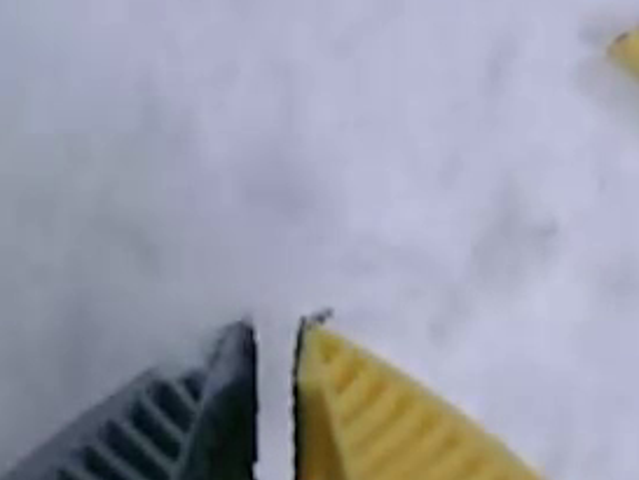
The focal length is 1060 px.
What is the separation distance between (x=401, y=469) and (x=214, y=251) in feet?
0.145

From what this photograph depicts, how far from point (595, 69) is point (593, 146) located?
0.034 feet

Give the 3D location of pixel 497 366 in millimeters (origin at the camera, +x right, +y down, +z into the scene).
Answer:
(23, 16, 140)

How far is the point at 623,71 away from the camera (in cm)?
14.2

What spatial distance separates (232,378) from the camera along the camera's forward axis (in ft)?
0.412

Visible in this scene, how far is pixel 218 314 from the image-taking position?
0.141 m

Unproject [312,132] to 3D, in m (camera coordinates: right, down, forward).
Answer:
(-0.001, -0.014, 0.142)

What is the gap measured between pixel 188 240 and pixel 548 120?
0.051 metres

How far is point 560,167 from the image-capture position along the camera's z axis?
0.464 ft

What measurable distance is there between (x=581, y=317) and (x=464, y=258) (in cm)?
1.7

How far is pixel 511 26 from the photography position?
143 millimetres

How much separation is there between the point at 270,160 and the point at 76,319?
1.31 inches

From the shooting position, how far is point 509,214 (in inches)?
5.56

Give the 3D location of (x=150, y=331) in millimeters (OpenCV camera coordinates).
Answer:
(-22, 12, 141)

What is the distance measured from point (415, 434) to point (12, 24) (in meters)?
0.078

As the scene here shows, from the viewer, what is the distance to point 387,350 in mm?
140

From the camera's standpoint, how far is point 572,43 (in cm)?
14.3

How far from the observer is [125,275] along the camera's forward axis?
0.464ft
